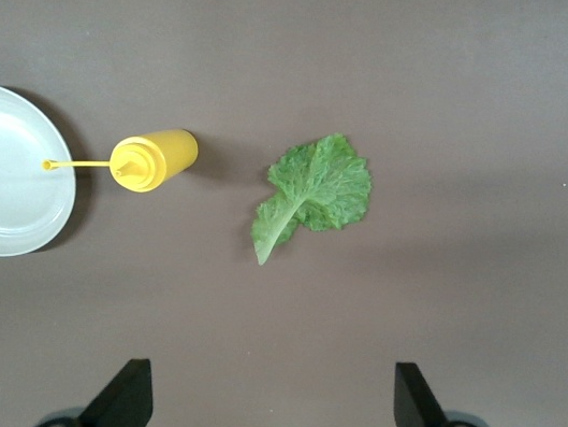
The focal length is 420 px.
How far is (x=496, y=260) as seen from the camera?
1.709ft

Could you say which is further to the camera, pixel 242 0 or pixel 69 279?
pixel 69 279

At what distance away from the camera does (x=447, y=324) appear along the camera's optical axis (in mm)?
545

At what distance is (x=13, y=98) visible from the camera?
1.546 feet

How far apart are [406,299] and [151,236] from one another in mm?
337

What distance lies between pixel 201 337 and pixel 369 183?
0.989 ft

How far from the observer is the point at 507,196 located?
0.500m

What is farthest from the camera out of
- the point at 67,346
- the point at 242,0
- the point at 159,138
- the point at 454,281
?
the point at 67,346

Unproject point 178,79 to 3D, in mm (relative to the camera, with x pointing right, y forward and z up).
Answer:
(-120, 481, 153)

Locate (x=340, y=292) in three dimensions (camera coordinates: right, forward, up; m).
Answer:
(0.074, 0.538, -0.102)

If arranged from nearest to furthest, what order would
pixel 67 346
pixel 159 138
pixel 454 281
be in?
1. pixel 159 138
2. pixel 454 281
3. pixel 67 346

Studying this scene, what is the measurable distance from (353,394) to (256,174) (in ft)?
1.101

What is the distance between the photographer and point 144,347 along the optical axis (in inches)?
22.32

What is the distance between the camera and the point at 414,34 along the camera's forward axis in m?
0.460

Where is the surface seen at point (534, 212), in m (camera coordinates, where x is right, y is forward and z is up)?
(0.314, 0.504, 0.001)

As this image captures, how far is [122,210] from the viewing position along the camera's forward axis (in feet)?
1.711

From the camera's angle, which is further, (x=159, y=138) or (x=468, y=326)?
(x=468, y=326)

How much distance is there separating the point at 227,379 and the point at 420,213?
344 mm

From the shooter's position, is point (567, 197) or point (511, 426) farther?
point (511, 426)

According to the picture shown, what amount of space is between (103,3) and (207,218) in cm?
26.4

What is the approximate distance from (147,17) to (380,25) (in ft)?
0.847

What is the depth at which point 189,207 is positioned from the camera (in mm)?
517

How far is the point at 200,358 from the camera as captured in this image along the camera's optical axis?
1.866 feet
